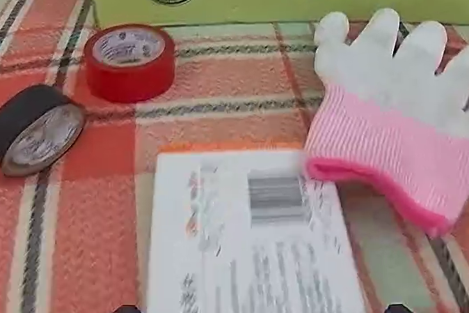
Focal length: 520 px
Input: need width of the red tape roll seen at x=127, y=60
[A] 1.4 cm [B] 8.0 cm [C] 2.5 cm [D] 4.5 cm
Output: D
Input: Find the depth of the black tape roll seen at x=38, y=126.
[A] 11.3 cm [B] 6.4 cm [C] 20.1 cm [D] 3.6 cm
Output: C
